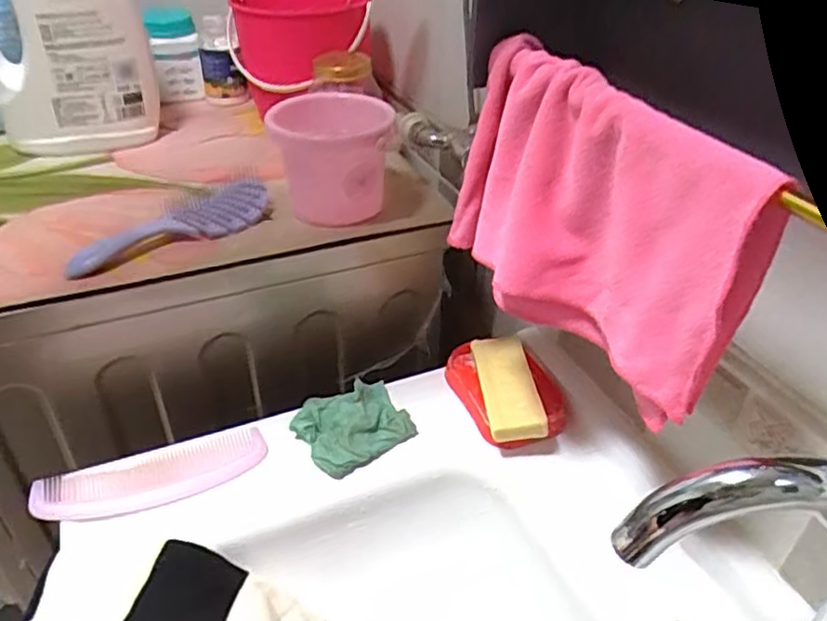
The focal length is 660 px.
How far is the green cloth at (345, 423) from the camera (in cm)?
63.9
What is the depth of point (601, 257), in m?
0.42
